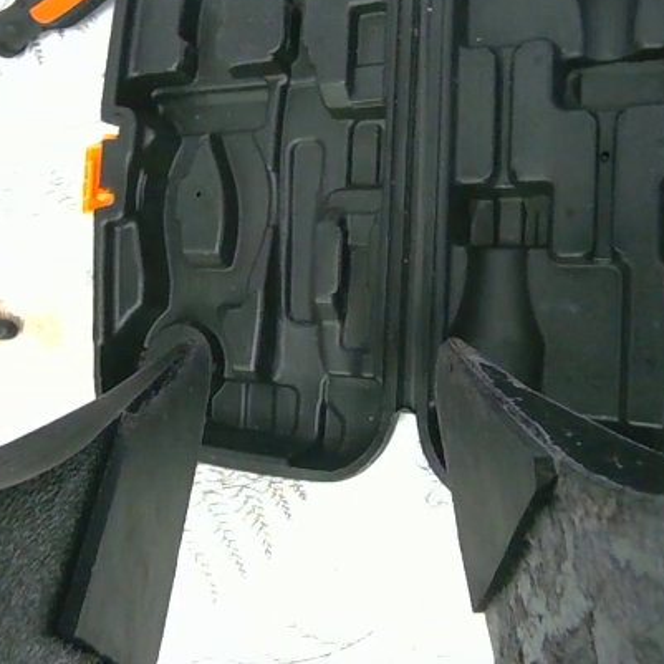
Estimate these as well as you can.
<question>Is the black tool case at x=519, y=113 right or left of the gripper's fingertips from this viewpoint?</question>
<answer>right</answer>
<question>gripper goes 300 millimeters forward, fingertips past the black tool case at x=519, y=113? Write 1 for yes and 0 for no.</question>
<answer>1</answer>
